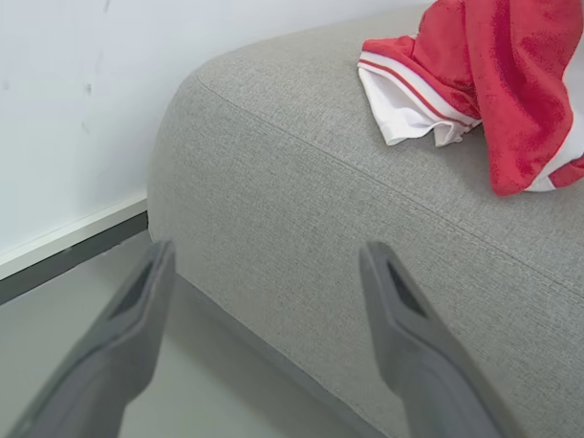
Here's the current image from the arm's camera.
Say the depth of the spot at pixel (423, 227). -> 35.8 centimeters
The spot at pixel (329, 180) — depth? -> 38.7 centimeters
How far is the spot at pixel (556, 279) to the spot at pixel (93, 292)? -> 53.6 centimeters
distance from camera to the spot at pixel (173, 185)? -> 46.7 centimeters
